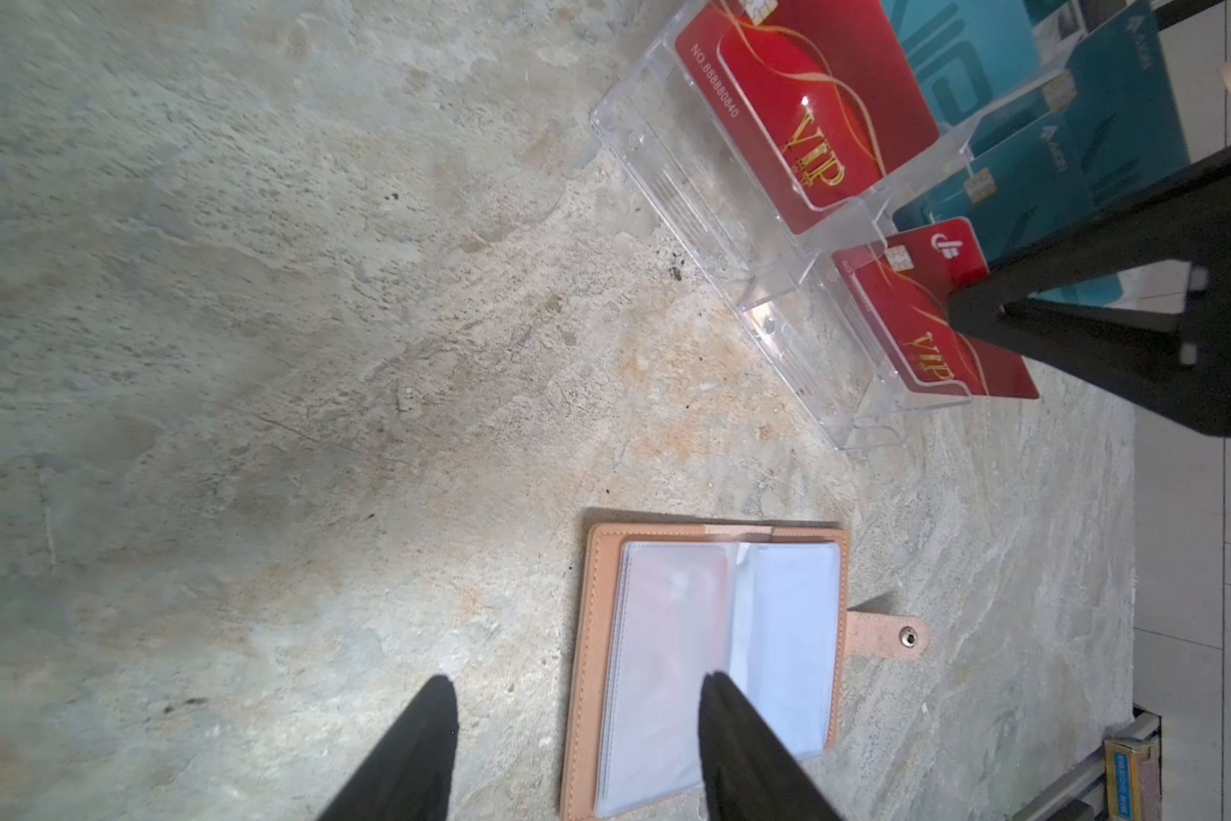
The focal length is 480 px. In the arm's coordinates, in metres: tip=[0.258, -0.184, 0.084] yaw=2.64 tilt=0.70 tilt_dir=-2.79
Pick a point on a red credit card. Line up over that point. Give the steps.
Red credit card: pixel (914, 311)
Where the gripper would land: (457, 591)
Error right in the picture ~ 0.186 m
Error up in the picture ~ 0.100 m
Picture right, in the arm's axes = (cos(yaw), sin(yaw)) = (cos(2.64), sin(2.64)) = (-0.877, 0.481)
Picture up, in the arm's axes = (-sin(yaw), cos(yaw)) = (-0.481, -0.877)
Move = error right * picture right + error up * picture up = 0.186 * (-0.877, 0.481) + 0.100 * (-0.481, -0.877) = (-0.211, 0.002) m
New position = tip + move = (0.258, -0.184) + (-0.211, 0.002) = (0.047, -0.182) m
Distance to move = sqrt((-0.211)**2 + 0.002**2) = 0.211 m
Lined up before moving (within 0.02 m)? 0.211 >= 0.02, so no
